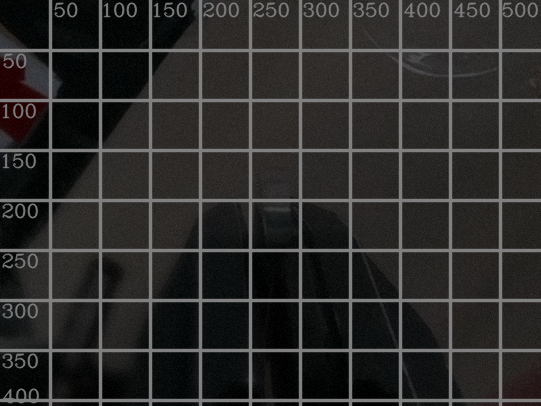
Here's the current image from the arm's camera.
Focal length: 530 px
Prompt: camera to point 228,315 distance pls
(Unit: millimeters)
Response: 64 mm

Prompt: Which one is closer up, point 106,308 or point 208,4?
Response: point 106,308

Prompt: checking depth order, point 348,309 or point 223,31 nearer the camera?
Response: point 348,309

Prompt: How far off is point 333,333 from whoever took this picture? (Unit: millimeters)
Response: 64 mm

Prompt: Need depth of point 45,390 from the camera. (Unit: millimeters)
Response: 164 mm

